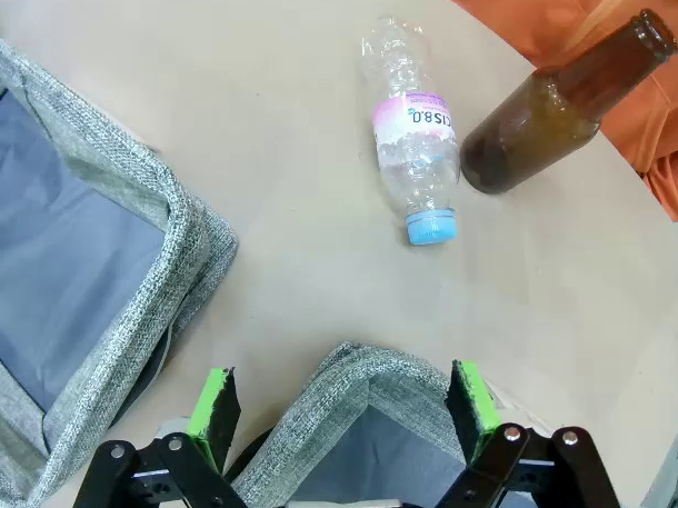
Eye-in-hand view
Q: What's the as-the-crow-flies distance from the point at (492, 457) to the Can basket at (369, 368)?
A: 0.098 m
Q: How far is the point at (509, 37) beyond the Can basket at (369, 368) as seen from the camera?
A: 0.182 m
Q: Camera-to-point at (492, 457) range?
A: 0.084 m
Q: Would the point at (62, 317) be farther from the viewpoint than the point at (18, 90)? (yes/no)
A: yes
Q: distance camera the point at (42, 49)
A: 0.262 m
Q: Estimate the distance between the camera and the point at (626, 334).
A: 0.304 m
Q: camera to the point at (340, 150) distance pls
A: 0.286 m
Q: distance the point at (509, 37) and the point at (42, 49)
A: 0.470 m
